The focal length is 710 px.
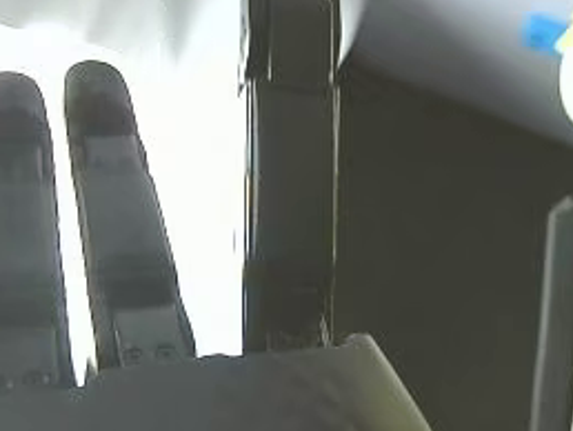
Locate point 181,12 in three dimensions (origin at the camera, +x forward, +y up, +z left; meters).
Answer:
(0.464, 0.125, 0.065)

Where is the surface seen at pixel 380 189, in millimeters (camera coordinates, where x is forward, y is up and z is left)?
(823, 28, -107)

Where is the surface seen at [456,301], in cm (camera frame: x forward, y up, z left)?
(80.7, -9.8, -19.4)

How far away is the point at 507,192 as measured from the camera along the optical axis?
31.38 inches

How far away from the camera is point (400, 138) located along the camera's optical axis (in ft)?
2.690

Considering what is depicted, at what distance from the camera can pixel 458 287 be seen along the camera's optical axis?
31.77 inches

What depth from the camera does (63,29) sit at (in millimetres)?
386

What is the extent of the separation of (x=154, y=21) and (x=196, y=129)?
0.276ft

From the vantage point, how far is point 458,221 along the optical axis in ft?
2.654

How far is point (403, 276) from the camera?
81.8 centimetres

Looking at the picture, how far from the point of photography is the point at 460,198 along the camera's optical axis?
0.808 metres

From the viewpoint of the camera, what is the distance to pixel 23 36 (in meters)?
0.366

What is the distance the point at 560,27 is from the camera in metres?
0.425
